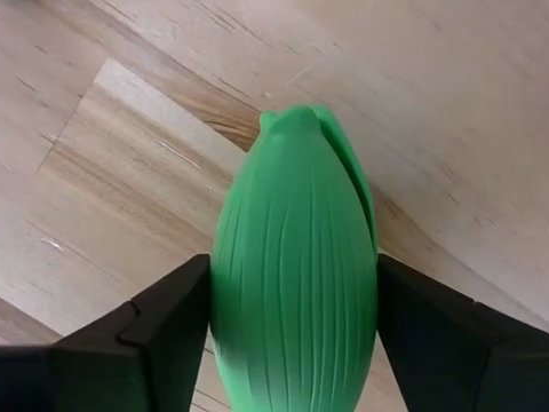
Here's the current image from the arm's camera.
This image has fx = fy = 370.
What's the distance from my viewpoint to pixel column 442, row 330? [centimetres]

7.1 cm

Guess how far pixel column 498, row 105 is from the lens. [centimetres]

13.2 cm

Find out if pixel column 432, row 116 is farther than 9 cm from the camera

yes

